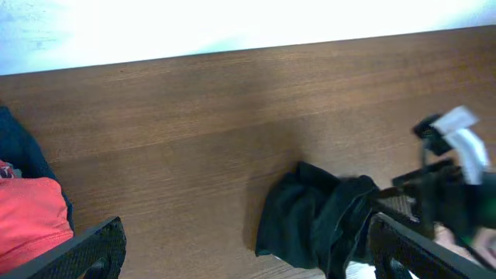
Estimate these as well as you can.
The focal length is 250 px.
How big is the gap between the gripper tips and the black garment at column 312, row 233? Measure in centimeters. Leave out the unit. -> 32.9
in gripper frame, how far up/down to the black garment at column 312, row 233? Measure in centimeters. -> down by 22.9
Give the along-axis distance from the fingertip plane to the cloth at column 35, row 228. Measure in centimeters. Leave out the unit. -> 12.7
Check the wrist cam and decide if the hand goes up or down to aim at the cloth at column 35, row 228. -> down
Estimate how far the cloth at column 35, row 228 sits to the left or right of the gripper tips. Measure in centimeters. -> left by 22.9
